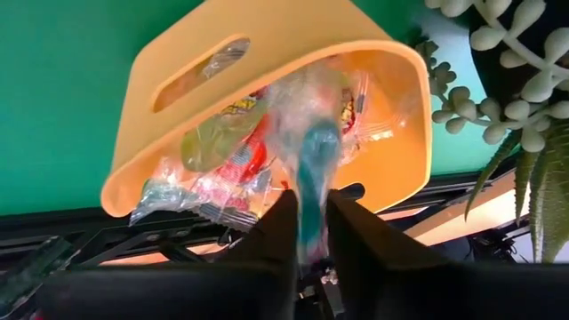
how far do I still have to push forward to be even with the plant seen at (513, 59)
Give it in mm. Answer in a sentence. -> The remaining forward travel before the fingers are even with the plant seen at (513, 59) is 13 mm.
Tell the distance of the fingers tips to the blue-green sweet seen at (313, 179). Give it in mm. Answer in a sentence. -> The blue-green sweet seen at (313, 179) is located 16 mm from the end effector's fingertips.
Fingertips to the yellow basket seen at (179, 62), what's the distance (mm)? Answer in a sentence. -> The gap from the gripper tips to the yellow basket seen at (179, 62) is around 67 mm.
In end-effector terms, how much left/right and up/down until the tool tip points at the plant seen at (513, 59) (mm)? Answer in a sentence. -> Centering the claw on the plant seen at (513, 59) means moving it 72 mm right and 54 mm up.
